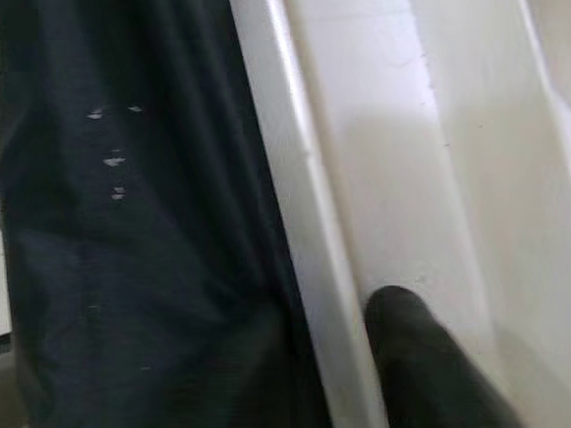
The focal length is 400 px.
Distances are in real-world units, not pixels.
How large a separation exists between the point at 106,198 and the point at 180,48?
0.133ft

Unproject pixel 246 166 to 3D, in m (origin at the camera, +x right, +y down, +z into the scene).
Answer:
(-0.009, -0.011, 0.090)

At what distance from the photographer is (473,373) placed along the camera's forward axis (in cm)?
6.1

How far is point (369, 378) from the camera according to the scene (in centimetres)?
6.3

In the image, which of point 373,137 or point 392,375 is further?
point 373,137

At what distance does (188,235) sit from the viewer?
0.10 metres

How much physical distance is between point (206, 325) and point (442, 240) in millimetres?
76

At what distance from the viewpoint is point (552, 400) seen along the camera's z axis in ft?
0.32

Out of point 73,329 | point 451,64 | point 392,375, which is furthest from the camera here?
point 451,64

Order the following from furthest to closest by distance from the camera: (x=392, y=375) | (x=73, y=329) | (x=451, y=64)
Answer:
(x=451, y=64) > (x=73, y=329) > (x=392, y=375)

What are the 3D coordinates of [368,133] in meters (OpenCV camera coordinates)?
(0.023, -0.022, 0.110)

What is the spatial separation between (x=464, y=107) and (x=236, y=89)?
0.242 feet

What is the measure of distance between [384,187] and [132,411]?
0.265 ft

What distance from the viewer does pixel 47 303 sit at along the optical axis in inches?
3.52

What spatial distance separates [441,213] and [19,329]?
116mm

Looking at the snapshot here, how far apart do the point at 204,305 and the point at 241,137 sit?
38 mm

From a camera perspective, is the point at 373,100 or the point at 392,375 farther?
the point at 373,100

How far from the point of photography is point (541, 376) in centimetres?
10.4

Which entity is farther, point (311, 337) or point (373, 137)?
point (373, 137)

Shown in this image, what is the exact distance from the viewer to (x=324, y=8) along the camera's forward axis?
11.7cm

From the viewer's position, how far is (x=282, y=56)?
0.213ft

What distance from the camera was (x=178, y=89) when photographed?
9.5 cm

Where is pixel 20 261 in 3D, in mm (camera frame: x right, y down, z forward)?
(-60, 11, 91)
